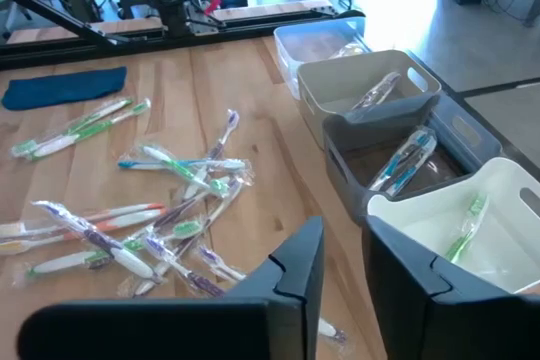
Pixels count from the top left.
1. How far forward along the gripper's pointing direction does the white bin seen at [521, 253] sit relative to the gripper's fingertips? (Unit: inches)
9.0
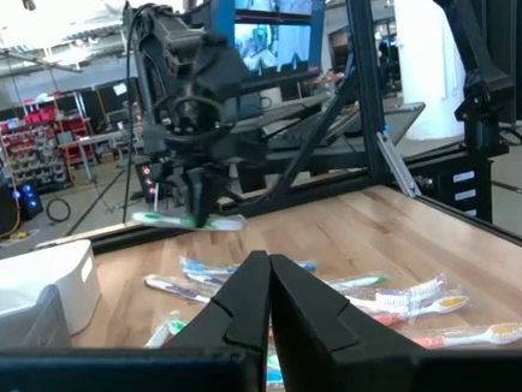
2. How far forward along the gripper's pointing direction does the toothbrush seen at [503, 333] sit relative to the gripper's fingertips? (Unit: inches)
6.5
